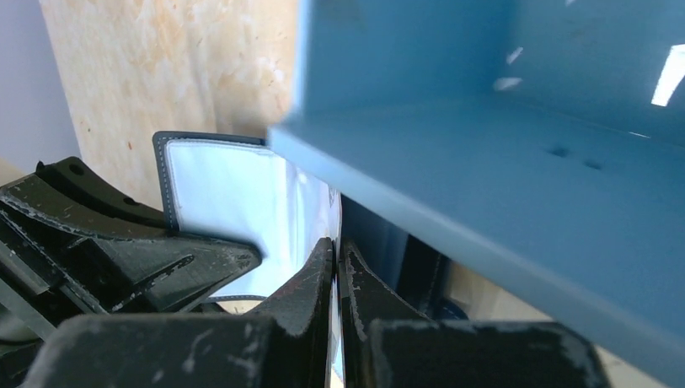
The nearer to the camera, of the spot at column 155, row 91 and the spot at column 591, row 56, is the spot at column 591, row 56.
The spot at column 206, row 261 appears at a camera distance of 0.20 meters.
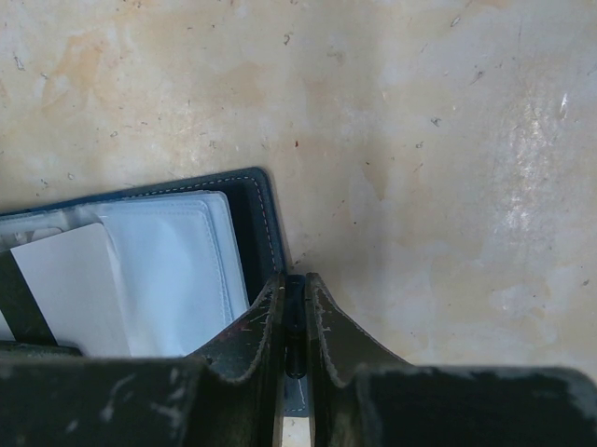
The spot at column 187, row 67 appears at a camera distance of 0.14 meters.
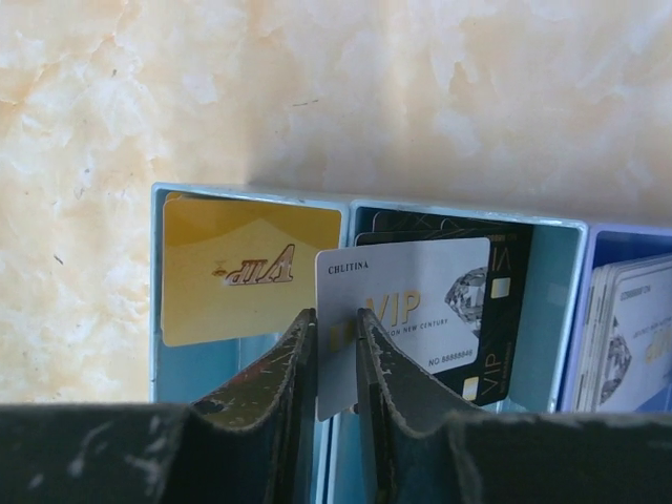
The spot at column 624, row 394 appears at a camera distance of 0.16 meters.
